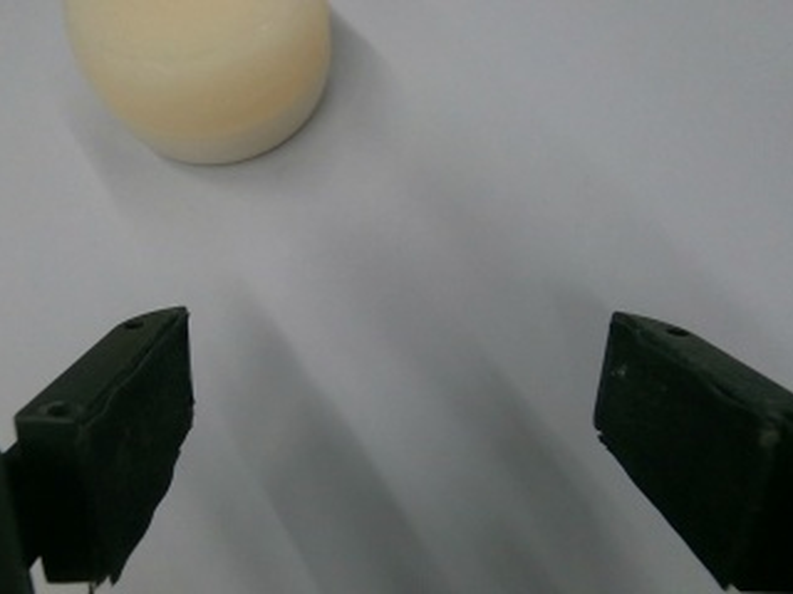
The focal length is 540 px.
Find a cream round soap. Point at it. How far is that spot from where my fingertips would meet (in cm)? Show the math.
Where the fingertips would meet: at (383, 328), depth ≈ 11.2 cm
Cream round soap: at (204, 68), depth ≈ 12.2 cm
Forward = object depth - fingertip depth = 12.2 - 11.2 = 1.0 cm
Right of the fingertips ≈ -4.0 cm
Down from the fingertips ≈ -5.8 cm
Distance = √(forward² + right² + down²) = √(1.0² + (-4.0)² + (-5.8)²) = 7.1 cm
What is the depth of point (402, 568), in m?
0.12
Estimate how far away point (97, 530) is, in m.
0.06
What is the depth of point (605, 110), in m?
0.15
